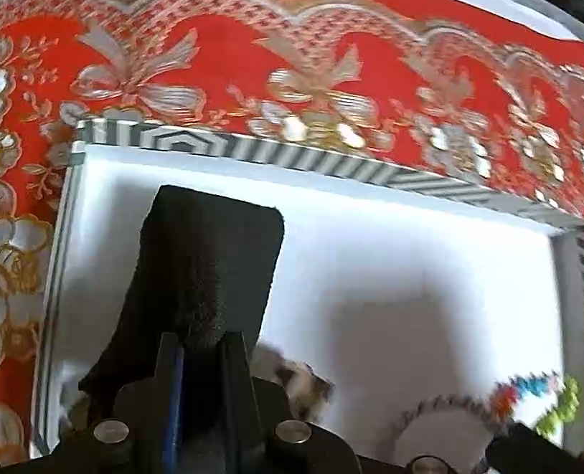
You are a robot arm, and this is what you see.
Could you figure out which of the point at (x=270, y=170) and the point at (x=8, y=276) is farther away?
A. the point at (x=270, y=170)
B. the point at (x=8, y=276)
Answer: A. the point at (x=270, y=170)
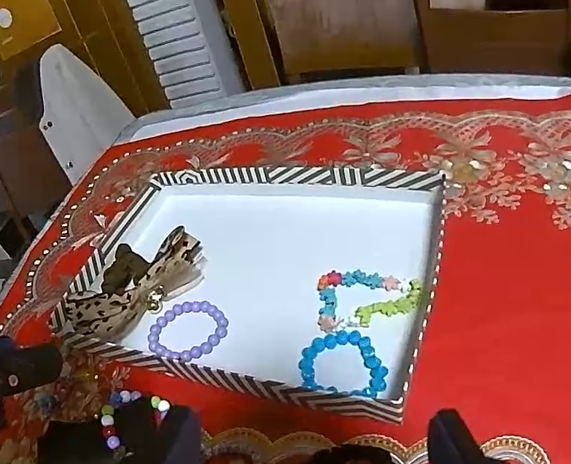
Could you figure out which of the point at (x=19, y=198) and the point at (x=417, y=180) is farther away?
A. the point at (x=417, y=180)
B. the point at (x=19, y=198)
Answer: B. the point at (x=19, y=198)
